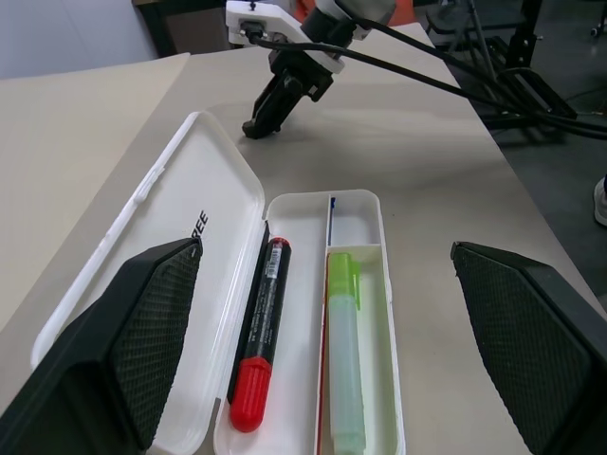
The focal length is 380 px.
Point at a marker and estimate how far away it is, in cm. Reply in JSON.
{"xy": [248, 408], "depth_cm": 19.1}
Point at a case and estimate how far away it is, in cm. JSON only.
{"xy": [205, 184], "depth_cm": 23.0}
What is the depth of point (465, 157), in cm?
32.3
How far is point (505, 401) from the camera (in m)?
0.078
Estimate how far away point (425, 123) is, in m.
0.375
